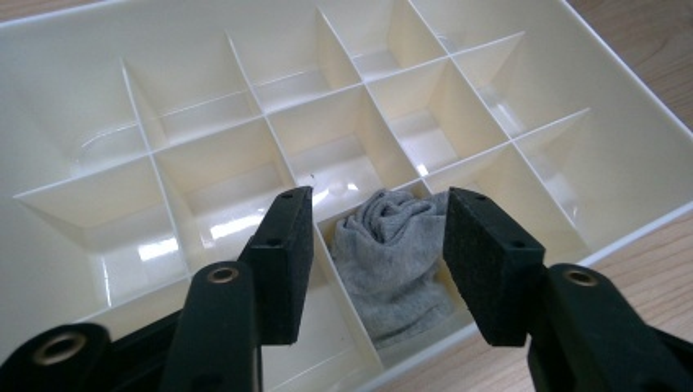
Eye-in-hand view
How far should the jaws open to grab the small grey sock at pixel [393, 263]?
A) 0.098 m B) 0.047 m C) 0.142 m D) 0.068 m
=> B
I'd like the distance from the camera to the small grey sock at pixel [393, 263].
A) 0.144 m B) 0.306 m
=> A
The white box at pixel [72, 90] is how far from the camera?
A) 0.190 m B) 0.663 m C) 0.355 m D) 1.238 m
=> A
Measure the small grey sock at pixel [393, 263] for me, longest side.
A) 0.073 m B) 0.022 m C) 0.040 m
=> A
